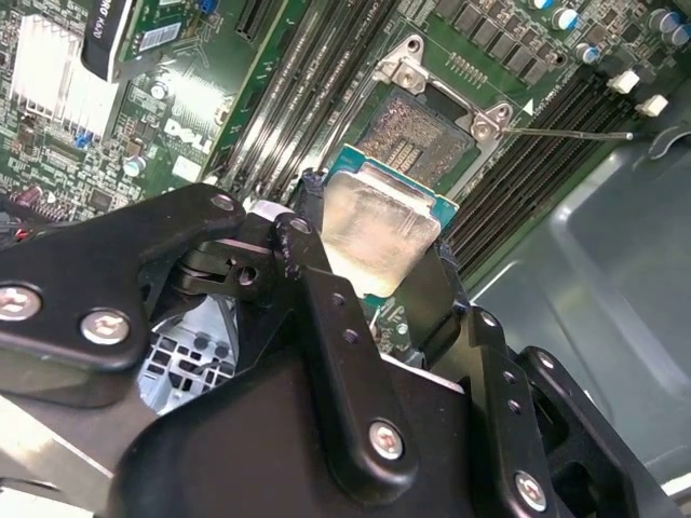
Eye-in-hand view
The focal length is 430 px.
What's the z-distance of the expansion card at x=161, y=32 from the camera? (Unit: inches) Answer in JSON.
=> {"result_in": 6.0}
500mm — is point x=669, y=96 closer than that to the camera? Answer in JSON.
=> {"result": true}
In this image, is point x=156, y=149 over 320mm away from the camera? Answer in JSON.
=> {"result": false}
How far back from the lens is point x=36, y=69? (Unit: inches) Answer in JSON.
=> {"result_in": 7.7}
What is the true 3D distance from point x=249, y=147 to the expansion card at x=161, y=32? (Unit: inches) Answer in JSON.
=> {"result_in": 2.9}
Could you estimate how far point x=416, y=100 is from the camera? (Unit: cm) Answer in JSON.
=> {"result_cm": 20.7}
